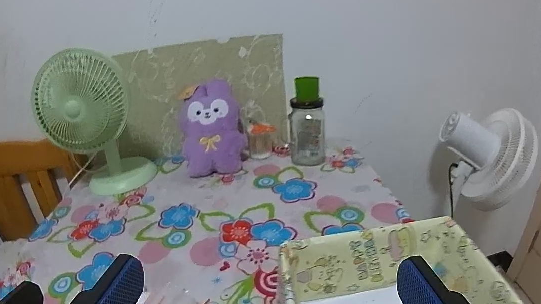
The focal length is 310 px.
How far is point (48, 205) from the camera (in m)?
0.781
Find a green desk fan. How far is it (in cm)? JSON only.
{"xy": [80, 103], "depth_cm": 48.4}
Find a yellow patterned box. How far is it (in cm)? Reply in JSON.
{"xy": [348, 262], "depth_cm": 30.3}
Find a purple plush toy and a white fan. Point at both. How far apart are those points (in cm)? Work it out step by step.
Purple plush toy: pixel (214, 142), depth ≈ 64.4 cm
White fan: pixel (496, 151), depth ≈ 63.0 cm
Offset in the image plane ≈ 69.0 cm
Depth offset = 64.4 − 63.0 = 1.4 cm
Total distance = √(offset in the image plane² + depth offset²) = √(69.0² + 1.4²) = 69.0 cm
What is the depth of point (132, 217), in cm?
53.1
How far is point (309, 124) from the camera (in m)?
0.636
